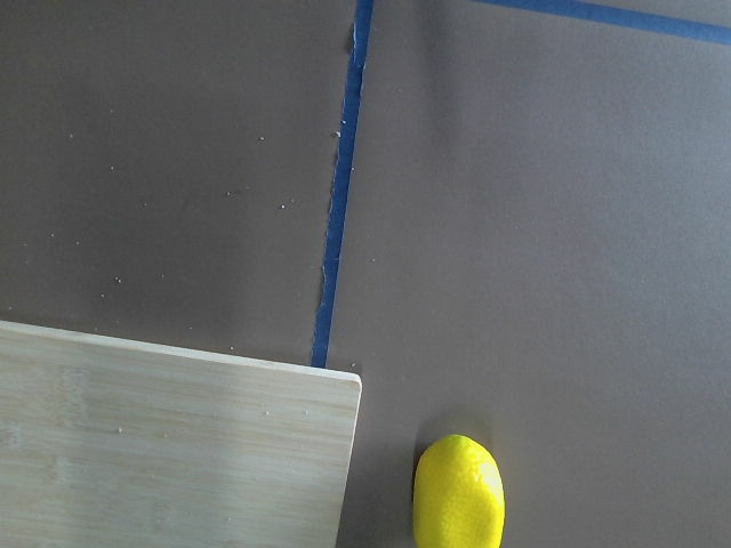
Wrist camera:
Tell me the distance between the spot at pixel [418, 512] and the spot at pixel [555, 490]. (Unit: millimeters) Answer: Approximately 100mm.
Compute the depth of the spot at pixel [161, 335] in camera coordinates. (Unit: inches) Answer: Approximately 13.1in.
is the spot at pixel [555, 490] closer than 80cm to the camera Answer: Yes.
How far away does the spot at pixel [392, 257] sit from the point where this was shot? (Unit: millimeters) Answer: Approximately 335mm.
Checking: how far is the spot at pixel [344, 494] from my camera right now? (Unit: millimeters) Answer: Approximately 340mm.
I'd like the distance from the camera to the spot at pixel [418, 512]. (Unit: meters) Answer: Approximately 0.327m.
